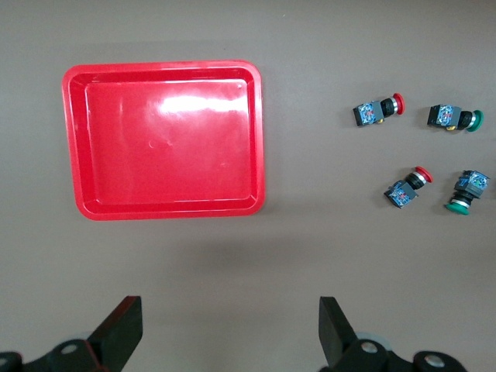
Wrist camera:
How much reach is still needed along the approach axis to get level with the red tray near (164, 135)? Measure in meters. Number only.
0.383
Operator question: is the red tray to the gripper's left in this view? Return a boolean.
true
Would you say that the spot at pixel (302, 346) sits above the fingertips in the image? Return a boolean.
false
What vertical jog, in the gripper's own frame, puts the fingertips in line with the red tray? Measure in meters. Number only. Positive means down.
-0.126
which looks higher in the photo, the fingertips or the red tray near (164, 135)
the red tray near (164, 135)
